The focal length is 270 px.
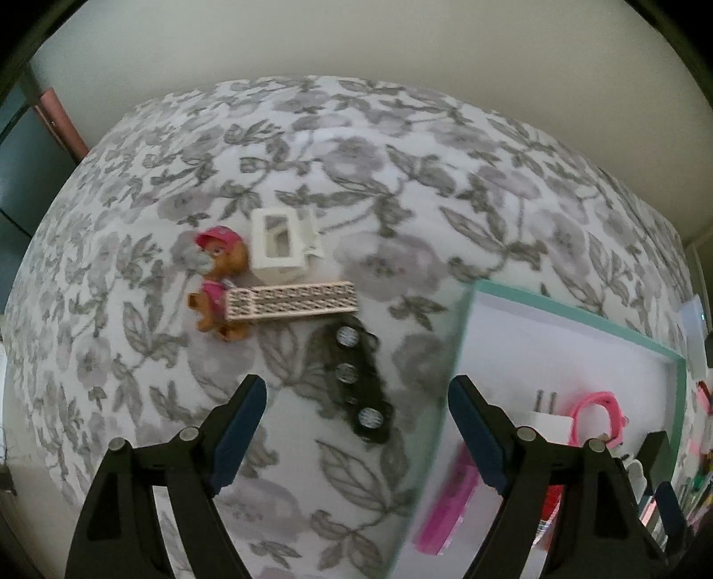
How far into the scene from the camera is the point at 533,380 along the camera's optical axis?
156 mm

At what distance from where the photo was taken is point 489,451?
0.232 ft

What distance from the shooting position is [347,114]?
26.2cm

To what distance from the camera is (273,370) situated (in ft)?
0.556

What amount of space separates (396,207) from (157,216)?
24.0 centimetres

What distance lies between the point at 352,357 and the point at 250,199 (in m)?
0.172

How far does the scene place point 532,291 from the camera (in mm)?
180

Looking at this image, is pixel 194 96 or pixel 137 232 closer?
pixel 137 232

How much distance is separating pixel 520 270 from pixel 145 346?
31.0cm

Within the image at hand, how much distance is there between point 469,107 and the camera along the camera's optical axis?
0.878 ft

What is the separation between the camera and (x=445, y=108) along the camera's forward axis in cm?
26.4

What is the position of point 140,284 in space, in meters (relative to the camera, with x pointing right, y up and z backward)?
(-0.200, 0.020, -0.197)

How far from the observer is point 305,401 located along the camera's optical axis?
0.162 meters

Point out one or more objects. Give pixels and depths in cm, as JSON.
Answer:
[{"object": "pink cap", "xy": [220, 235], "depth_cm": 16.8}, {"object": "flowered bedspread", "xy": [400, 148], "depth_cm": 23.5}, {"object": "white open frame box", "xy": [280, 243], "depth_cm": 18.1}, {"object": "beige lattice bar", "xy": [293, 300], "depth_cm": 16.0}]

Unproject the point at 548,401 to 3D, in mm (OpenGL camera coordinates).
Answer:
(136, -67, -149)

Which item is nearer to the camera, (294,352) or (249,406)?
(249,406)

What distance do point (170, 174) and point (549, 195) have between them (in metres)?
0.430

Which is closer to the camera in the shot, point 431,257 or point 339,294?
point 339,294
